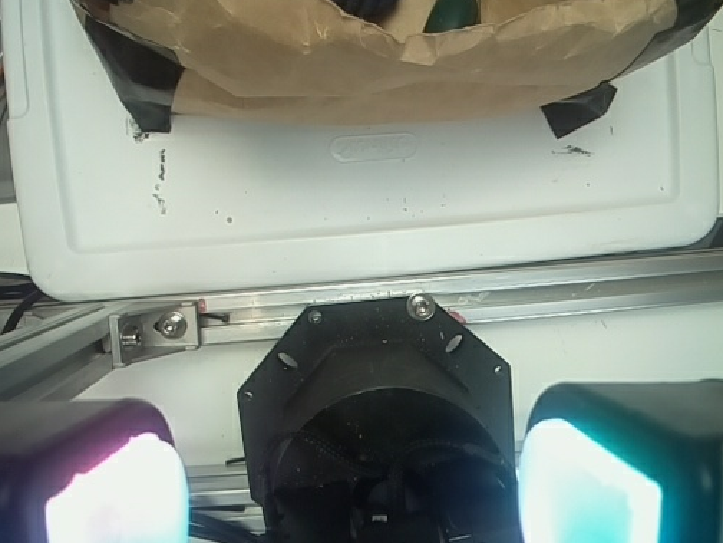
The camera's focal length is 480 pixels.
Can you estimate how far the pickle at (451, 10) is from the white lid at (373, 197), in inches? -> 4.7
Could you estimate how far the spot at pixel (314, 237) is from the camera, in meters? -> 0.290
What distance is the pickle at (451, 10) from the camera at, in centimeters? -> 27.3
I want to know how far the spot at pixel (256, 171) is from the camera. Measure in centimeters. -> 28.7
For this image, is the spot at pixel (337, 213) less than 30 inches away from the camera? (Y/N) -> Y
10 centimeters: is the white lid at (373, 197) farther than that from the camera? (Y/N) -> Y
